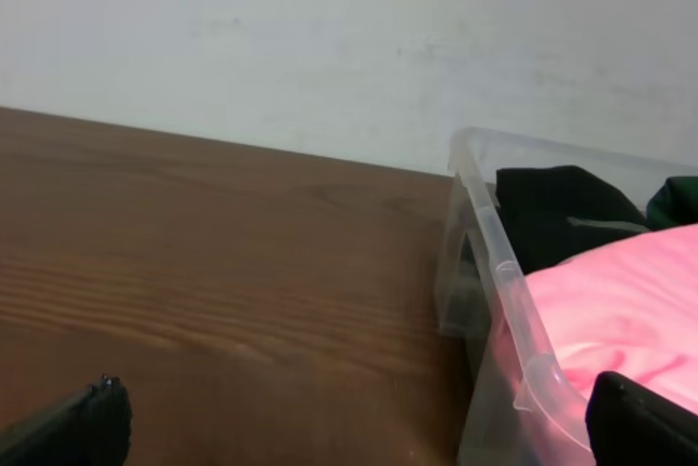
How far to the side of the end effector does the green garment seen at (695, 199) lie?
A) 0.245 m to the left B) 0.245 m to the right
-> B
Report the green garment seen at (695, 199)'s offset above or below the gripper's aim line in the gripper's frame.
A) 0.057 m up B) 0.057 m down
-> B
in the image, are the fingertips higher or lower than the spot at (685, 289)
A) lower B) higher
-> A
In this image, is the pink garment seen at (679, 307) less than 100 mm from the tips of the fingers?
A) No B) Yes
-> A
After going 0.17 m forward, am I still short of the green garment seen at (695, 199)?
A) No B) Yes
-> B
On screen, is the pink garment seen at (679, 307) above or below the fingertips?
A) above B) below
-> A
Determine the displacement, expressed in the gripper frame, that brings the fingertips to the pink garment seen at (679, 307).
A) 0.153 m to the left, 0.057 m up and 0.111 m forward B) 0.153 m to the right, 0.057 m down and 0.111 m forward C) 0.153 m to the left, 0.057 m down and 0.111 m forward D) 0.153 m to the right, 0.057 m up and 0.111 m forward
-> B
